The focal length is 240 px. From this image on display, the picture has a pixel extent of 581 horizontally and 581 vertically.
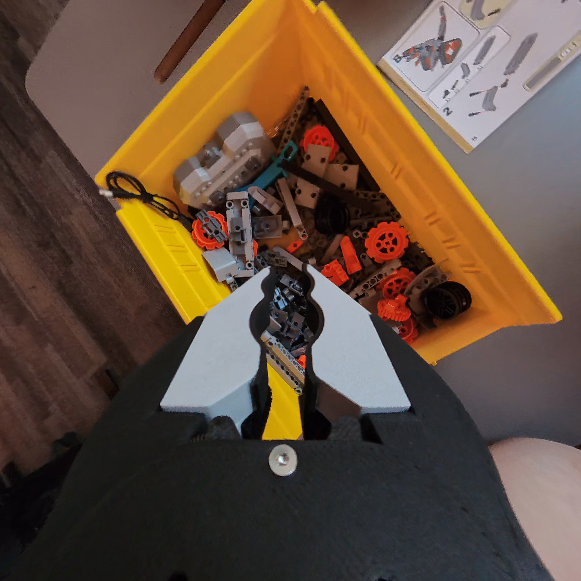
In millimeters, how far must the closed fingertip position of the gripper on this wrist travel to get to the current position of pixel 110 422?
113

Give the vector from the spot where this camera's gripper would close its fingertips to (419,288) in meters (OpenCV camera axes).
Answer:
(0.117, 0.012, 0.068)

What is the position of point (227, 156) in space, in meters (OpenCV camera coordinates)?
(-0.057, -0.122, 0.222)

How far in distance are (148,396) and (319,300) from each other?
0.068 metres

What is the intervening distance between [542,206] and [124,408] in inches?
13.04

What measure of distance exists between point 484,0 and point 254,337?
346 mm

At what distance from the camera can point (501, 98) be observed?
218 millimetres

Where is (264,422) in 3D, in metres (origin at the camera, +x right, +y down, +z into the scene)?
(-0.022, 0.110, 0.203)

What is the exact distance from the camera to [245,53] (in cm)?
18.6

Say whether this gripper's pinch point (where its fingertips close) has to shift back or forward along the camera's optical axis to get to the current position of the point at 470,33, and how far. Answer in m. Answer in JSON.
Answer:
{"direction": "forward", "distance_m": 0.065}

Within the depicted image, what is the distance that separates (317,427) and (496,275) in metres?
0.194

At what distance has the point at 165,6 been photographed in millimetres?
284

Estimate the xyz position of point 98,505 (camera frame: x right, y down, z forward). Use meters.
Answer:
(-0.035, 0.039, 0.045)

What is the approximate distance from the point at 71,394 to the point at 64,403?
0.277 ft

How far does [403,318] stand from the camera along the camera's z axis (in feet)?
0.710

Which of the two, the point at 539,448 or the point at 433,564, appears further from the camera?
the point at 539,448

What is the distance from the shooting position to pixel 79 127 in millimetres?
327

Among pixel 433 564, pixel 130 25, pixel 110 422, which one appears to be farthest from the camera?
pixel 130 25

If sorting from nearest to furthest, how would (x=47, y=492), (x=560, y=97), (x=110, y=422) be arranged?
(x=110, y=422), (x=560, y=97), (x=47, y=492)

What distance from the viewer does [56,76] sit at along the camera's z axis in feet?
1.076

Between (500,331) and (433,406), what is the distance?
242 mm

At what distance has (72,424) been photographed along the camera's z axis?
137.7 centimetres

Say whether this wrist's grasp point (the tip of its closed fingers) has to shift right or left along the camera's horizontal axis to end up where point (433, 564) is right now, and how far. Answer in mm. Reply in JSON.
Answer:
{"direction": "right", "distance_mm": 23}

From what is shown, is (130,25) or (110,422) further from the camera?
(130,25)

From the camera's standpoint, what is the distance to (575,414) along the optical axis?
0.230 meters

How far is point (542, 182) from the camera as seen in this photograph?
0.719 ft

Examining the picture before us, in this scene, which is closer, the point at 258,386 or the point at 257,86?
the point at 258,386
